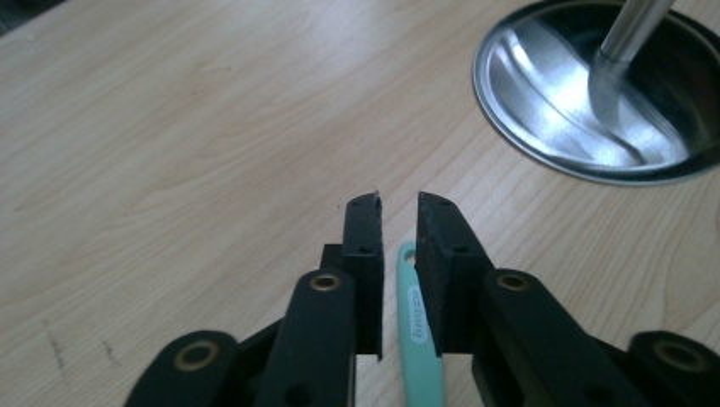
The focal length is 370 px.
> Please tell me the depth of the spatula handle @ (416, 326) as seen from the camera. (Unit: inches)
6.2 inches
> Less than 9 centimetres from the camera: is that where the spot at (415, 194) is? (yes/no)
no
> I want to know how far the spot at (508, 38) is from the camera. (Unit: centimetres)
23.2 centimetres
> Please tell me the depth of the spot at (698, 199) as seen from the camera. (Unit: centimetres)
17.6 centimetres
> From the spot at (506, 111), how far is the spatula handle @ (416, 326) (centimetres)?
13.1 centimetres
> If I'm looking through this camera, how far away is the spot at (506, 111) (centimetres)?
20.9 centimetres
